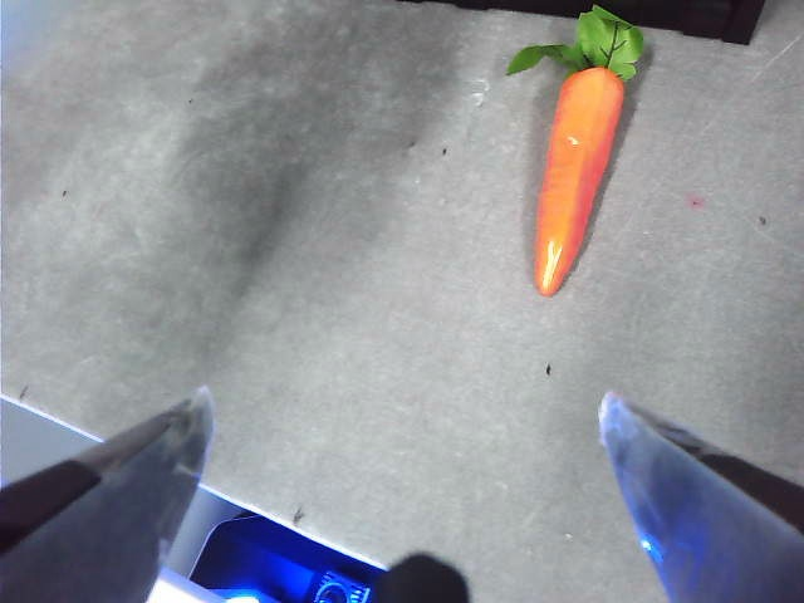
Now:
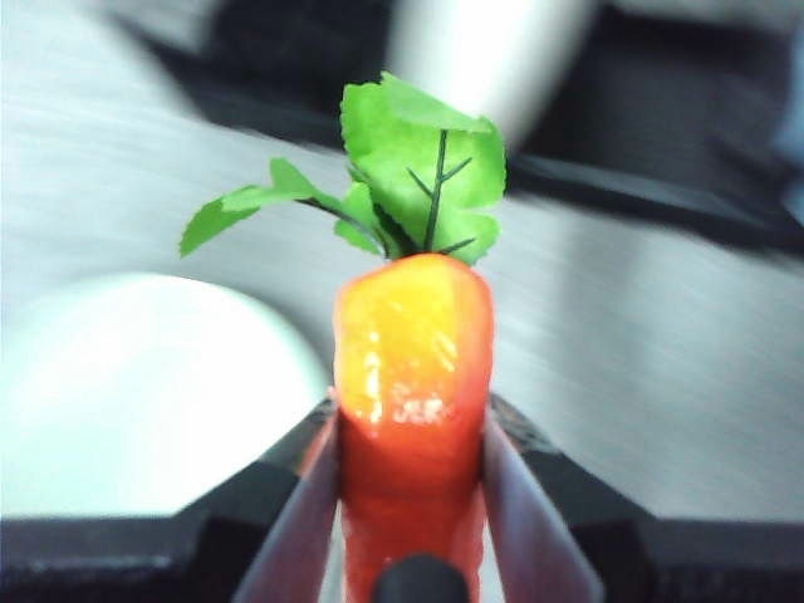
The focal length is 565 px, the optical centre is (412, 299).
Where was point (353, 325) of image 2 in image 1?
moved
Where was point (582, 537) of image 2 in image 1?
on the gripper
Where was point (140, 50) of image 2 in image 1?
out of view
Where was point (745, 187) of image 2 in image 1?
out of view
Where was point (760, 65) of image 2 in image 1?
out of view
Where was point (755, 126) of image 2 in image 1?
out of view
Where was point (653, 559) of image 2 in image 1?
on the gripper
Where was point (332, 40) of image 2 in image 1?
out of view
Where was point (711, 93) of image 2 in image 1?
out of view
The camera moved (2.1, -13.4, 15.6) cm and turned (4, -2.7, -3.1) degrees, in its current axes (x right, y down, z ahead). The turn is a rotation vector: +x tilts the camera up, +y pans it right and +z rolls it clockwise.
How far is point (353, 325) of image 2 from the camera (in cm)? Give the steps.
Match in image 1: it moved, so can't triangulate
Estimated depth ≈ 11.5 cm
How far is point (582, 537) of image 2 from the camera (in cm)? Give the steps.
Match in image 1: it moves with the camera, so can't triangulate
Estimated depth ≈ 7.2 cm
